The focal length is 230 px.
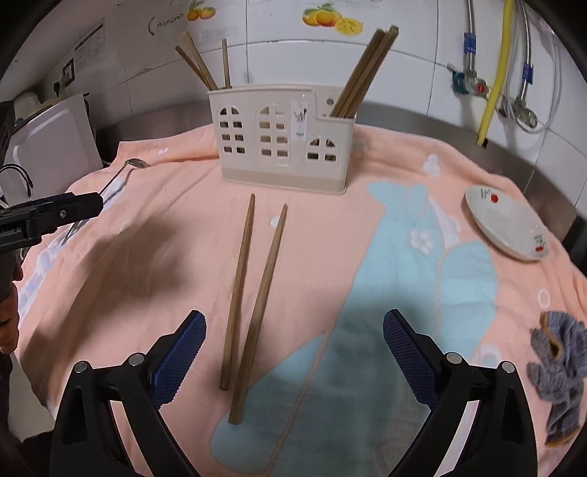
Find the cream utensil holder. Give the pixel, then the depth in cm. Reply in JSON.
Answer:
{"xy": [282, 143], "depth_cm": 26.0}

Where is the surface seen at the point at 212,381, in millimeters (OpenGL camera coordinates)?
(-58, -94, -134)

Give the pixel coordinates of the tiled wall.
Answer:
[278, 48]

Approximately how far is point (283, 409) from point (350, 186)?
0.962ft

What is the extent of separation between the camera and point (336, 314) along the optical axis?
0.176 m

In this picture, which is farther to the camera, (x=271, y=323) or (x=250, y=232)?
(x=250, y=232)

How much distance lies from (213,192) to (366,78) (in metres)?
0.245

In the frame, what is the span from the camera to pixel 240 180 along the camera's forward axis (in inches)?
12.52

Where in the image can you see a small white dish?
(510, 224)

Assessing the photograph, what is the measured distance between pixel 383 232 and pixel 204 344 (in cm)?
21.7

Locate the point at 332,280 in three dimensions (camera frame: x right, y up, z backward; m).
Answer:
(0.036, -0.028, -0.200)

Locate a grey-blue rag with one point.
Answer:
[561,371]

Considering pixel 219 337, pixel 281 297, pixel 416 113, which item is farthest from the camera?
pixel 416 113

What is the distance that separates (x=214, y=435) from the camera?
0.106 metres

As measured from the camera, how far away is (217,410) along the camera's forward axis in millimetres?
119

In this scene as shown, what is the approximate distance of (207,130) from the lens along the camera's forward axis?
35.9cm

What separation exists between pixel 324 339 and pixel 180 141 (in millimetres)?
443

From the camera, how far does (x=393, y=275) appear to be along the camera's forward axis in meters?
0.203

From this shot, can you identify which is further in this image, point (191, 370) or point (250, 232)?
point (250, 232)

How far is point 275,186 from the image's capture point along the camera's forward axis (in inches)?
12.09

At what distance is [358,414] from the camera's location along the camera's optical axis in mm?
118
